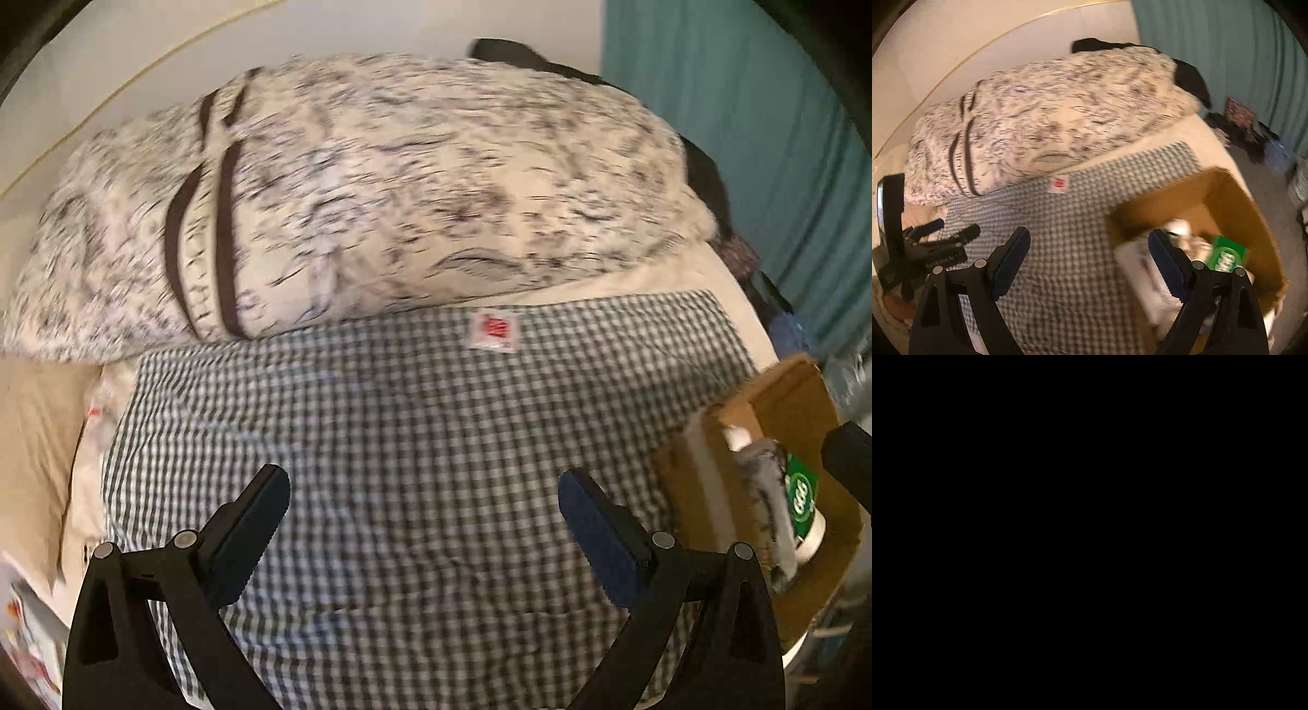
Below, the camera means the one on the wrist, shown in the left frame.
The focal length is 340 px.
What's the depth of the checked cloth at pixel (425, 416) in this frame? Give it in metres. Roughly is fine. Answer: 0.38 metres.
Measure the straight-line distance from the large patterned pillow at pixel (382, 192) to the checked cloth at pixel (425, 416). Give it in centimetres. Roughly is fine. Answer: 29 centimetres.
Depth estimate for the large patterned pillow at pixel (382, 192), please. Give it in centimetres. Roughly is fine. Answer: 39 centimetres.
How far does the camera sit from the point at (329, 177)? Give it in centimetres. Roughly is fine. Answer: 39 centimetres.
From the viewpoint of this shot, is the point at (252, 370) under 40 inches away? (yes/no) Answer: Yes.
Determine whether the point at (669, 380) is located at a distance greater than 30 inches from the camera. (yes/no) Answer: No.
